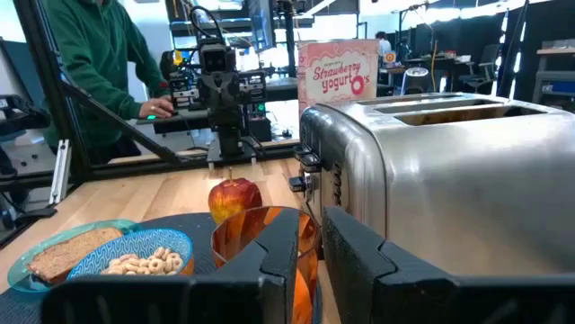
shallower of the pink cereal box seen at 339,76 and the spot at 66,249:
The spot at 66,249
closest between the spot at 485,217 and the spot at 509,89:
The spot at 485,217
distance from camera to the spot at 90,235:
44.6 centimeters
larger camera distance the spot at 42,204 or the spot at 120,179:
The spot at 120,179
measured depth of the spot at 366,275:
6.7 centimeters
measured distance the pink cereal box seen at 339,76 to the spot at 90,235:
54.9 centimeters
